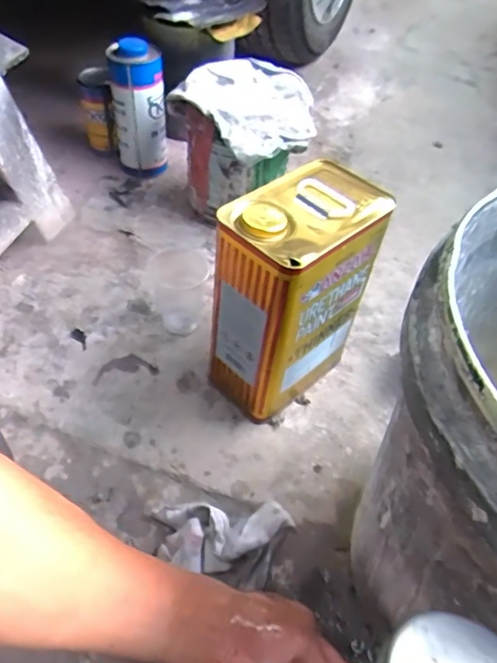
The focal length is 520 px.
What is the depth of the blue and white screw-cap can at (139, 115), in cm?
91.0
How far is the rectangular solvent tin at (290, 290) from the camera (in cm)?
60.4
